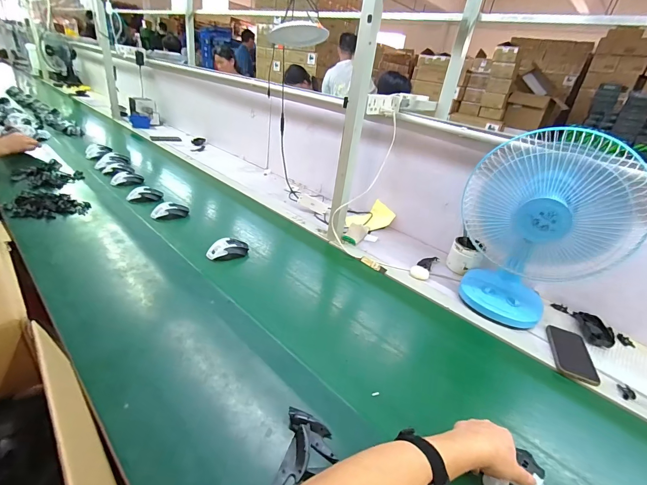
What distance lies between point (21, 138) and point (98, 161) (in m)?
0.25

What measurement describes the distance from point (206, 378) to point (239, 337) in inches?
4.37

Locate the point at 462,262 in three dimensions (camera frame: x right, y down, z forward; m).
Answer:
(0.416, 0.059, 0.955)

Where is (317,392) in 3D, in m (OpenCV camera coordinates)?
(-0.010, 0.262, 0.564)

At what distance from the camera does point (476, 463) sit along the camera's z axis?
14.68 inches

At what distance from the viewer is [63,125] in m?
1.78

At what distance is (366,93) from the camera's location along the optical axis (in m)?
0.87

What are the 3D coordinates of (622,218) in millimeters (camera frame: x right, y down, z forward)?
(546, -45, 582)

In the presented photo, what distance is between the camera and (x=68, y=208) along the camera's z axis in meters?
1.02

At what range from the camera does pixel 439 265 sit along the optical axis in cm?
100.7

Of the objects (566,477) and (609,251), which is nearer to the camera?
(566,477)

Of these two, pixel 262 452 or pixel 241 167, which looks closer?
pixel 262 452

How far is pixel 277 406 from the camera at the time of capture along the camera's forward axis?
0.53 metres

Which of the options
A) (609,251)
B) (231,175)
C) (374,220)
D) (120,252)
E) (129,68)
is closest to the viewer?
(609,251)

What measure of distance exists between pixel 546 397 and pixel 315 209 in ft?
2.87

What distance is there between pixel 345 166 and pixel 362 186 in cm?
26.6

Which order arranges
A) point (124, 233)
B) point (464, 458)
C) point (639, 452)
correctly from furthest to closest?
point (124, 233) > point (639, 452) > point (464, 458)

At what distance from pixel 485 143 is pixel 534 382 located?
0.64 m

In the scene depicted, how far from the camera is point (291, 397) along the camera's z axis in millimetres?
550

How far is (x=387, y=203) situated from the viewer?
1.22 metres

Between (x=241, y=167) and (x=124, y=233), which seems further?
(x=241, y=167)

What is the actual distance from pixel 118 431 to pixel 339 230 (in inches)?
28.51

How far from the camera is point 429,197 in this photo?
1.11 m
